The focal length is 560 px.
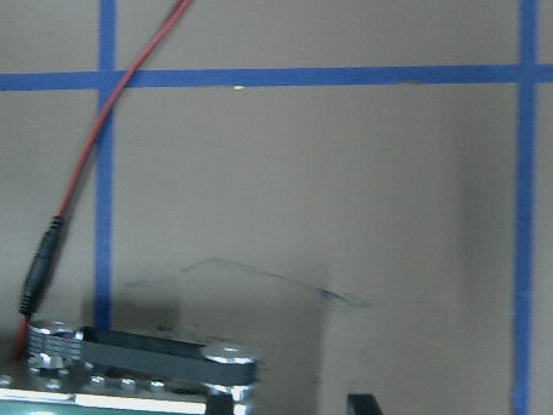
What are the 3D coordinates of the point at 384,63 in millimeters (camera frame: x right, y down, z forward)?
(58, -78, 306)

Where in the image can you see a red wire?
(92, 139)

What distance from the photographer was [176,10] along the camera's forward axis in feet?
1.018

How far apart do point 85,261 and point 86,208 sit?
30mm

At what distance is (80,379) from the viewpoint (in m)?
0.261

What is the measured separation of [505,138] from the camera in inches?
11.97

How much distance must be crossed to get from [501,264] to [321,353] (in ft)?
0.355

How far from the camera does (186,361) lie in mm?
255

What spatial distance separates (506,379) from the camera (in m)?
0.305

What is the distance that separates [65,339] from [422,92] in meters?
0.223

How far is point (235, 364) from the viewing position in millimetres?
247

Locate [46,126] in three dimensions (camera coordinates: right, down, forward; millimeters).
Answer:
(-131, -46, 314)

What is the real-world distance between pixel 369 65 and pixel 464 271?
0.401 feet

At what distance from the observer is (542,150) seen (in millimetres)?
303

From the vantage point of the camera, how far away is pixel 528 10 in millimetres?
303
